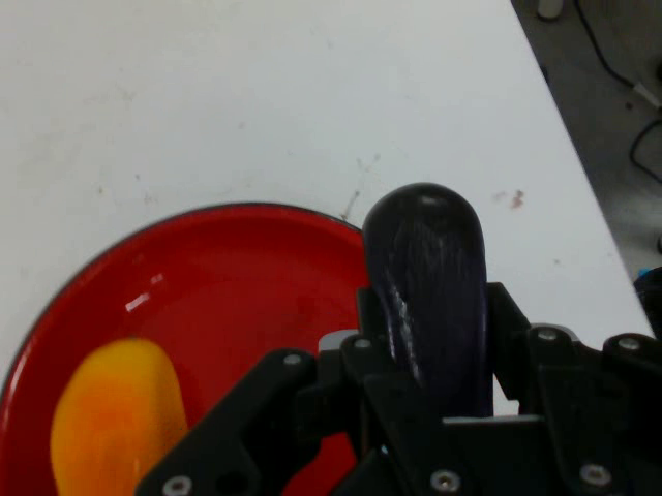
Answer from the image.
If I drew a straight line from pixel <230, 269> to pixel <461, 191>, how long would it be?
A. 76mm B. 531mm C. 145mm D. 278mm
C.
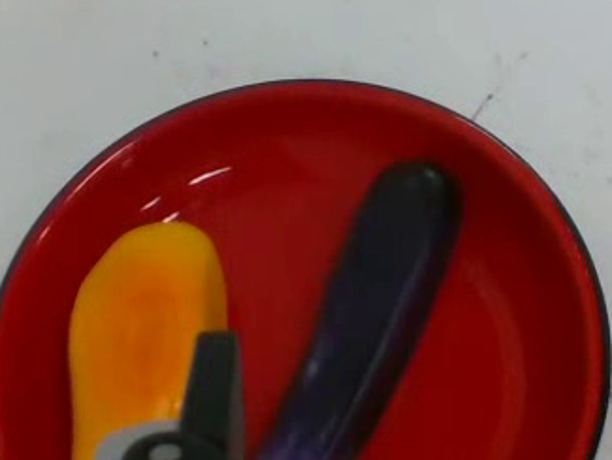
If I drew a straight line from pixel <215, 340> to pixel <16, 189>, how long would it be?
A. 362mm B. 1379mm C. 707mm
A.
